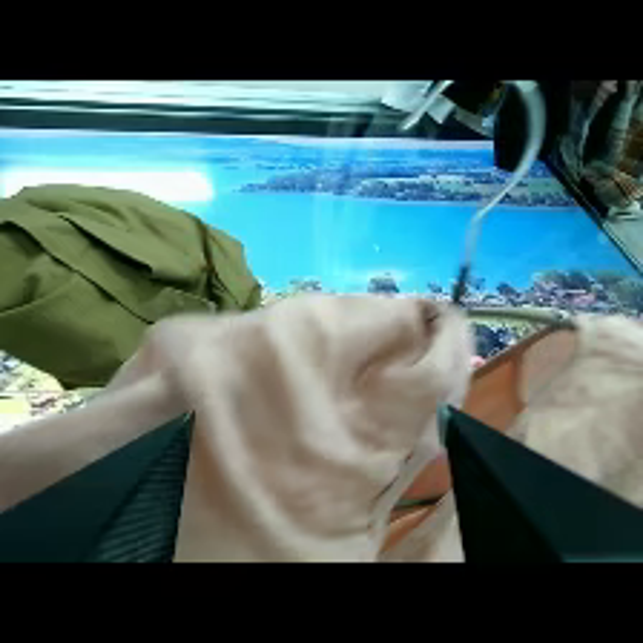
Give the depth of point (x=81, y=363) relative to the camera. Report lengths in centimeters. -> 68.6
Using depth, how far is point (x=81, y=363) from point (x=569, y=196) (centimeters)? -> 88.8
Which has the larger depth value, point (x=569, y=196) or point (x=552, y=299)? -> point (x=569, y=196)
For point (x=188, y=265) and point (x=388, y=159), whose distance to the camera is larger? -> point (x=388, y=159)
